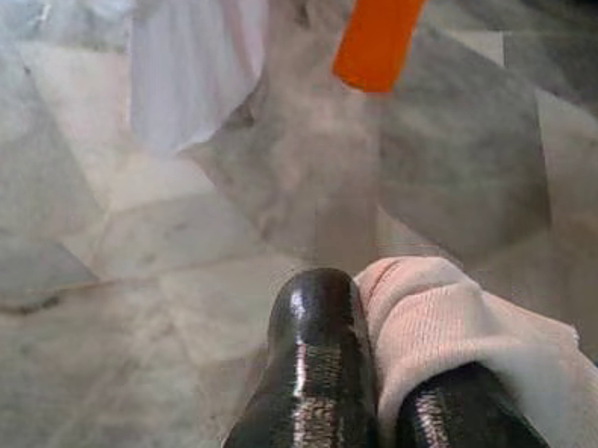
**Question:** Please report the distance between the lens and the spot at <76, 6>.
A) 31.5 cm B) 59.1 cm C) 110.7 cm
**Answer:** C

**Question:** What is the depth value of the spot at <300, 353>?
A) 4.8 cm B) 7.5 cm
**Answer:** B

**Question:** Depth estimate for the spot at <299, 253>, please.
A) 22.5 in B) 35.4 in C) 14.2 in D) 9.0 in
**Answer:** B

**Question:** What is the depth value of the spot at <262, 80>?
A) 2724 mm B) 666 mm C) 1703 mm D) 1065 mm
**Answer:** D

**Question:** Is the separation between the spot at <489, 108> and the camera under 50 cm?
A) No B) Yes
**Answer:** A

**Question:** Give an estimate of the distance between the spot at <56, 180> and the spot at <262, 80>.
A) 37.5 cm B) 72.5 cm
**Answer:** A

